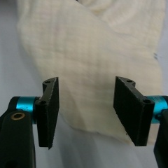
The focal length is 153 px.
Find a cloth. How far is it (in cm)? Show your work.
Pixel: (91, 59)
Opposite edges: (39, 72), (161, 72)
Size in the image = 161 - 39 = 122 px
Actual size ≈ 12.2 cm
Distance from the camera = focal length × actual size / size in the image = 153 × 12.2 / 122 = 15.3 cm
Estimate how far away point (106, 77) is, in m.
0.150
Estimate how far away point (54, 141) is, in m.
0.125
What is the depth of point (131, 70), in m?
0.149
